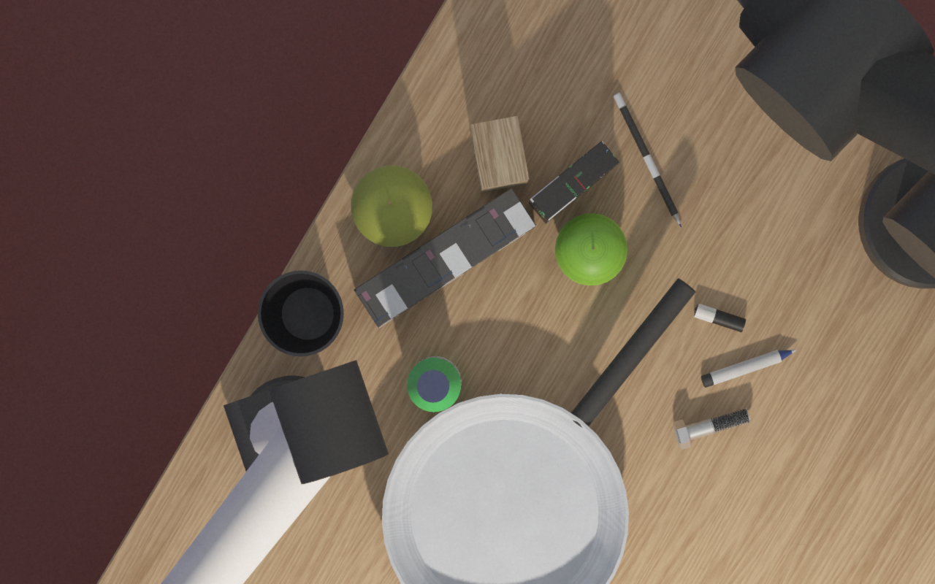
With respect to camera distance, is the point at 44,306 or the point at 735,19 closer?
the point at 735,19

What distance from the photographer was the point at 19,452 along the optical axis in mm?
2634

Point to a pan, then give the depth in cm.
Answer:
(516, 485), 201.9 cm

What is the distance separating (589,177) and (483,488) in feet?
1.075

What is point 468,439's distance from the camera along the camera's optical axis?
2020 millimetres

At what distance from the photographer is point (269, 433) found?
1725 millimetres

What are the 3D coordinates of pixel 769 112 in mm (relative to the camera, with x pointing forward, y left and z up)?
(1576, -234, 139)

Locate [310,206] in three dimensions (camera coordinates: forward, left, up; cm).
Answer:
(263.8, 20.3, 11.1)

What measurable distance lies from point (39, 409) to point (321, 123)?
1.708 feet

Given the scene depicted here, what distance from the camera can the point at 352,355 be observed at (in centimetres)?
202.5

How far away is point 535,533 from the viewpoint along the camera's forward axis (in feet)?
6.622

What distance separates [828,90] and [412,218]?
1.870ft

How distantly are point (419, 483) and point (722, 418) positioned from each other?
0.306 meters

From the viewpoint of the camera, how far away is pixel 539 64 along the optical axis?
202.9 centimetres

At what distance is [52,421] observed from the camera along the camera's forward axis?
2.634 meters

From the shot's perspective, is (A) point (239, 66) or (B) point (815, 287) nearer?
(B) point (815, 287)

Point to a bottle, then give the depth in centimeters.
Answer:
(434,384), 187.4 centimeters

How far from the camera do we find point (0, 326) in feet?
8.649
